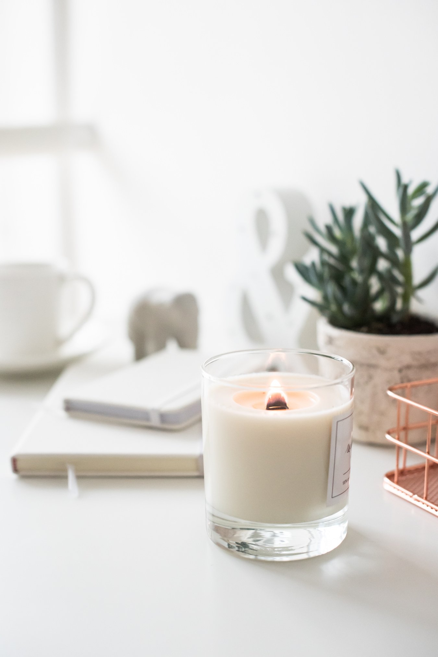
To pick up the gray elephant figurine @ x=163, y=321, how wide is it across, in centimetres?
Just about 6.2 centimetres.
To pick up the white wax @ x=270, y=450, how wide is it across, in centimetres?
Just about 7.4 centimetres.
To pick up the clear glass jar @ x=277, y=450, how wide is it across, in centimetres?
Just about 7.2 centimetres.
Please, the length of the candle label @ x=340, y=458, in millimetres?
around 47 millimetres
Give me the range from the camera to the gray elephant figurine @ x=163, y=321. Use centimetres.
The camera is 79.0 centimetres from the gray elephant figurine @ x=163, y=321.
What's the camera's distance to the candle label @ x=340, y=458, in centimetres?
Estimated at 47.0 centimetres.
